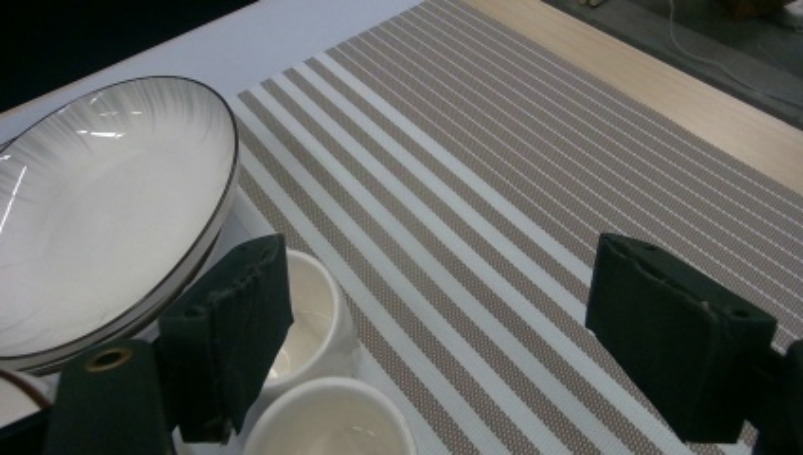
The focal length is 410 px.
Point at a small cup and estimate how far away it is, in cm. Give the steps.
Pixel: (332, 418)
Edge pixels: (262, 416), (402, 416)
Apparent span = 402 - 262 = 140 px
Real span ~ 5.2 cm
Distance from the camera = focal length * real span / apparent span = 410 * 5.2 / 140 = 15.2 cm
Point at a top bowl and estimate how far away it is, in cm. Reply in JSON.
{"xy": [118, 171], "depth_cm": 29.0}
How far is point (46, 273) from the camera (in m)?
0.26
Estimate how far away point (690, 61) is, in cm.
137.0
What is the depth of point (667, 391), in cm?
7.1
